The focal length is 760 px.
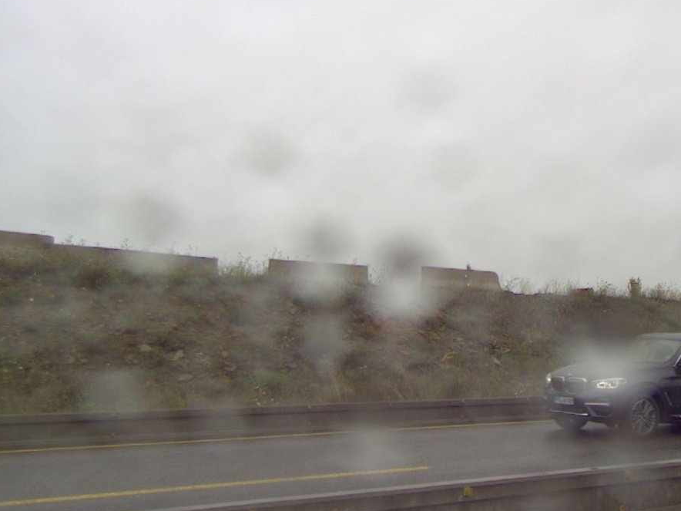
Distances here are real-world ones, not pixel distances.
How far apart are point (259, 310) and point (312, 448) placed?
10.9 m

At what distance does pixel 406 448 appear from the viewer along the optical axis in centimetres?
959

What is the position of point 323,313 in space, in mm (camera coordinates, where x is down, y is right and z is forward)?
(1552, -425, 21182)

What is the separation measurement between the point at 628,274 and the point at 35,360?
22.6m

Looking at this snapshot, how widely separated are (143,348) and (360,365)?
17.2ft

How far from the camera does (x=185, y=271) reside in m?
20.5

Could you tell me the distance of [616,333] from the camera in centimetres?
2710

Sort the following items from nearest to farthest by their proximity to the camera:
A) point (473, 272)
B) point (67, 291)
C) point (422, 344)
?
point (67, 291) → point (422, 344) → point (473, 272)

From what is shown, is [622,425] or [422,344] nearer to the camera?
[622,425]

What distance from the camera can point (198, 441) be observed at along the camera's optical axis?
36.1 ft

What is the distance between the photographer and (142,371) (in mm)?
17236

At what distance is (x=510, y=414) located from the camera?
14.0 meters

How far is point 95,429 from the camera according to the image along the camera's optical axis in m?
11.2

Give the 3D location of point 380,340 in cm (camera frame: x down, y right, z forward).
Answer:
(225, 115, 2095)

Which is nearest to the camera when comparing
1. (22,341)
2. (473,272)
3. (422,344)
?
(22,341)

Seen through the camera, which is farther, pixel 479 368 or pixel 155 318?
pixel 479 368

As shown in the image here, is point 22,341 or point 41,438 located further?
point 22,341

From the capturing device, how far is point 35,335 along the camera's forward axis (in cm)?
1712

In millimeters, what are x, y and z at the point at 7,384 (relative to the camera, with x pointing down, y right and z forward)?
(2449, -6438, 15556)

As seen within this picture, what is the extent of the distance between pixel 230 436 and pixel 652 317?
22032mm

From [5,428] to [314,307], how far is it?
1126cm

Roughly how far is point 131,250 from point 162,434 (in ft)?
35.6

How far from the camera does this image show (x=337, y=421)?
12.6 meters
